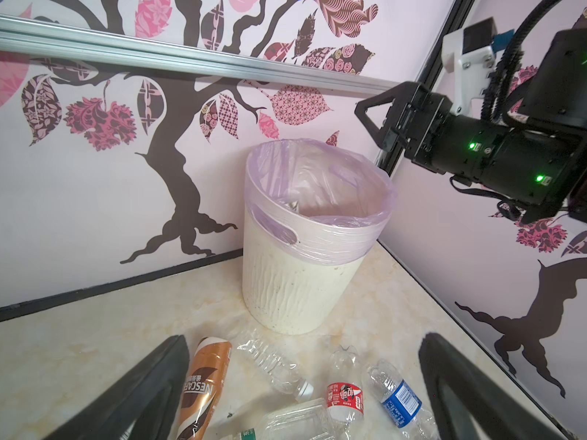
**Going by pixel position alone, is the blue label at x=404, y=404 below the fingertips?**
Yes.

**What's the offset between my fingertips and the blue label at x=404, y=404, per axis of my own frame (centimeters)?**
In gripper coordinates, the offset from the fingertips to the blue label at x=404, y=404 is 17.5 cm to the right, 37.2 cm down and 16.9 cm forward.

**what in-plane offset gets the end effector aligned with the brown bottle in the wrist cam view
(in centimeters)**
Depth aside, aligning with the brown bottle needs a move of 14.4 cm to the left and 29.5 cm down.

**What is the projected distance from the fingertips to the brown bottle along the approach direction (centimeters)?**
Along the gripper's pointing direction, the brown bottle lies ahead of the fingertips by 15.9 cm.

